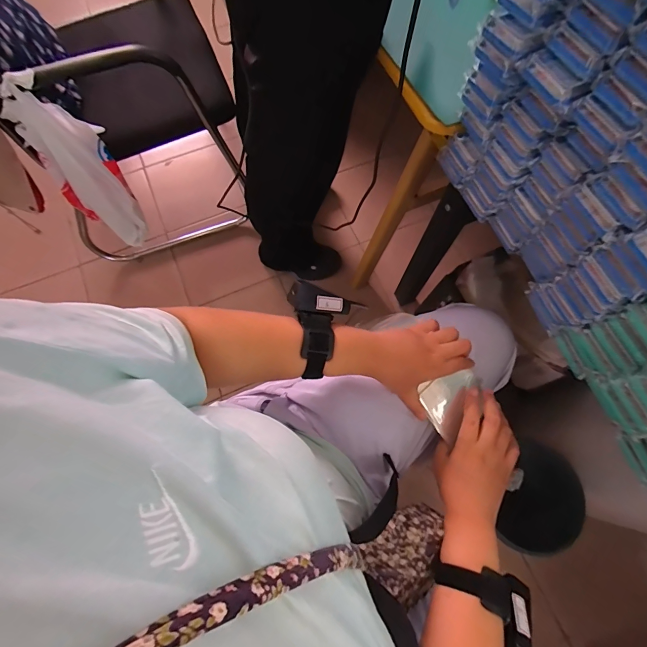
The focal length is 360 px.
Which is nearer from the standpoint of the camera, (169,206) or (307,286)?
(307,286)

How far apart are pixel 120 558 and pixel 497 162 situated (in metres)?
0.507

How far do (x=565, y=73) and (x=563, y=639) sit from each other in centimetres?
128.1

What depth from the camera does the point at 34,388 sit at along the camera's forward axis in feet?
0.452

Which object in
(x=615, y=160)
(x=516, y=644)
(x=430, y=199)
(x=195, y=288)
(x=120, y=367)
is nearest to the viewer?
(x=120, y=367)

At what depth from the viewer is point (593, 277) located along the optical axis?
36.8 centimetres

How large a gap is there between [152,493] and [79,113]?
62.66 inches

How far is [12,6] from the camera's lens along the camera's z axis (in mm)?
1044

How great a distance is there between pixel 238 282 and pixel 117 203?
1.920ft

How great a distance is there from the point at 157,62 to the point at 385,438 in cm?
117.8

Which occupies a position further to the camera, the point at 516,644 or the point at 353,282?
the point at 353,282

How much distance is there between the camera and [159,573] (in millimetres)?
144

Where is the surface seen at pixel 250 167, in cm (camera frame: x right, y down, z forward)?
(-17.4, -37.0, 83.4)

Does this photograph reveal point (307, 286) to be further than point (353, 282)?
No

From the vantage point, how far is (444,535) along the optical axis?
41.9 centimetres

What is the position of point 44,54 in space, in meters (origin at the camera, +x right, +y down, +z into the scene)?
(-0.920, -0.885, 1.142)

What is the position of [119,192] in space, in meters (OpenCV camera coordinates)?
(-0.594, -0.382, 1.017)

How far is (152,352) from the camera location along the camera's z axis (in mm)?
212

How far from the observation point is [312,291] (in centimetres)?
41.3

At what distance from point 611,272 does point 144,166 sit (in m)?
2.101

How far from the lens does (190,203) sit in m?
1.723

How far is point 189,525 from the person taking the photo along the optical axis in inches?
6.37

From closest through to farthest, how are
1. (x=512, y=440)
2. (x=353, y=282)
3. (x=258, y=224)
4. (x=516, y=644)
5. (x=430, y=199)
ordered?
1. (x=516, y=644)
2. (x=512, y=440)
3. (x=430, y=199)
4. (x=258, y=224)
5. (x=353, y=282)
